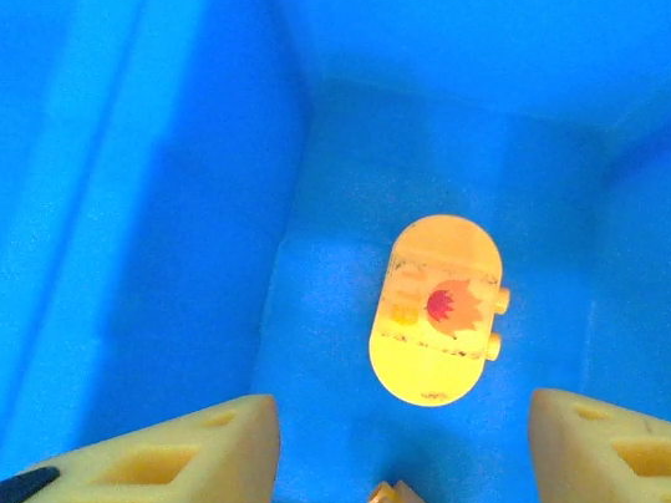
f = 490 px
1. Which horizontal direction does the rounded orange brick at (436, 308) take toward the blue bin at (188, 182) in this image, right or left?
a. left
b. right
a.
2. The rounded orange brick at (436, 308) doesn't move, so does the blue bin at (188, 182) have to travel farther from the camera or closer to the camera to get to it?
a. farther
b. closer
a.
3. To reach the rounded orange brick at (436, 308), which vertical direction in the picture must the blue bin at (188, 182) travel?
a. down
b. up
a.
